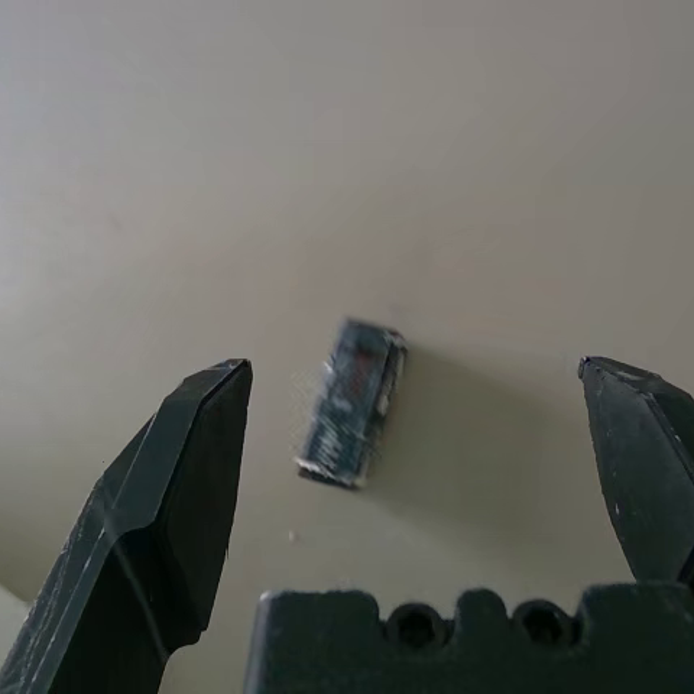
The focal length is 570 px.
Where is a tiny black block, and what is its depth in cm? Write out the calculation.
Pixel: (352, 402)
Edge pixels: (319, 392), (386, 415)
Size in the image = √((386 - 319)² + (415 - 392)²) = 71 px
Physical size ≈ 1.9 cm
Depth = focal length · physical size / size in the image = 570 · 1.9 / 71 = 15.3 cm
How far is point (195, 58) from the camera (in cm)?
19.9
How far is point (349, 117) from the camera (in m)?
0.179
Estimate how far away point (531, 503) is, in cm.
14.3
